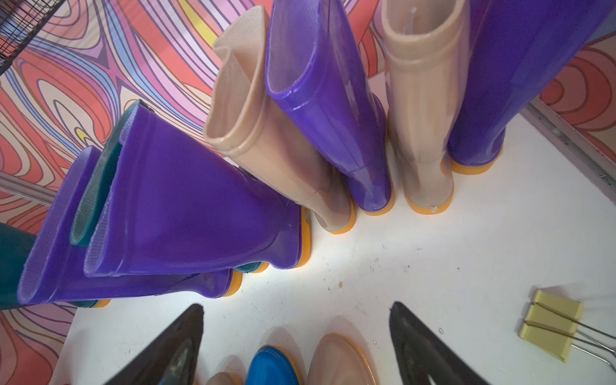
1. Find the gripper displacement, left-right and up-down in the camera view, that aligns it with the beige rain boot at (411, 54). In cm, please.
right by 5.6; up by 9.7
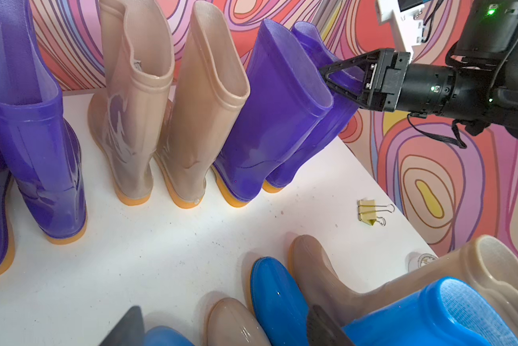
2. Find the gripper displacement, left-right and up-down in the camera view, that aligns it with the purple boot at (5, 4). In cm, please.
left by 18.7; up by 10.4
